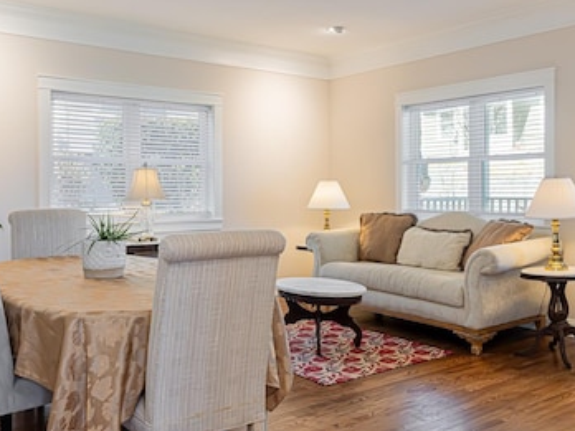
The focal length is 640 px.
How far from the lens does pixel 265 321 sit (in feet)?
7.28

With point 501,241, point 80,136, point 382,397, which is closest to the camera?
point 382,397

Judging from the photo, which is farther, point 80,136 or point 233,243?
point 80,136

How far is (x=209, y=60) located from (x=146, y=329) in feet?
14.5

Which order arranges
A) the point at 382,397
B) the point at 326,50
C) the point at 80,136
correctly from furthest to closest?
1. the point at 326,50
2. the point at 80,136
3. the point at 382,397

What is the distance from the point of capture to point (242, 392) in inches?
88.0

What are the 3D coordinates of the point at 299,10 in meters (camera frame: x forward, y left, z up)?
(5.15, -0.10, 1.63)

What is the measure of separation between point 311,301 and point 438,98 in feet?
8.18

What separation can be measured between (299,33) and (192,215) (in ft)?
6.45

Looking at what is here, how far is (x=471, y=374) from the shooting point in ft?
12.9

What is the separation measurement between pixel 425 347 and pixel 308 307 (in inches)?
39.8

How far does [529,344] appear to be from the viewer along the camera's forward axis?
465cm

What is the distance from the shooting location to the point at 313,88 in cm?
695

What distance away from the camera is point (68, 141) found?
550cm

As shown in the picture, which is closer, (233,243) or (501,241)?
(233,243)

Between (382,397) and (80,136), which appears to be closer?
(382,397)

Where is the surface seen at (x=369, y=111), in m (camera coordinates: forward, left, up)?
(6.59, -0.85, 1.07)

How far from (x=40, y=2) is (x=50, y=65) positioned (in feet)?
1.67

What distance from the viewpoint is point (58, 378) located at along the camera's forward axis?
212cm

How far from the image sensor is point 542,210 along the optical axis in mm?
4299

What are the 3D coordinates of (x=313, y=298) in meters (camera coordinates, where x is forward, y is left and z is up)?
(4.35, -0.18, -0.56)

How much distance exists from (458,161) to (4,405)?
4460 millimetres

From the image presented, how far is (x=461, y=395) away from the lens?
3506mm
